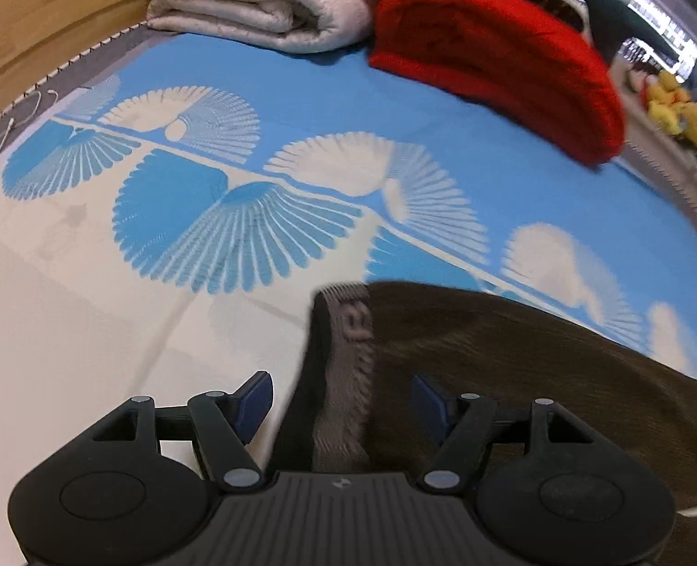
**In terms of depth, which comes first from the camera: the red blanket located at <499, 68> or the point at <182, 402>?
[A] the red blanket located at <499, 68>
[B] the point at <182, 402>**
[B] the point at <182, 402>

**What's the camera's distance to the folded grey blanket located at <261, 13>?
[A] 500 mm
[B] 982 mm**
[A] 500 mm

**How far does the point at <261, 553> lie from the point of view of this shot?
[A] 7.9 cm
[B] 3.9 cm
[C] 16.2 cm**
[B] 3.9 cm

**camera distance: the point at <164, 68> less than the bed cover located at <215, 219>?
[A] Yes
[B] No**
[B] No

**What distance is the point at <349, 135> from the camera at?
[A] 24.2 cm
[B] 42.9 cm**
[B] 42.9 cm

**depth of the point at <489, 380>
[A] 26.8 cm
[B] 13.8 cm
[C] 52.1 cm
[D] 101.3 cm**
[A] 26.8 cm

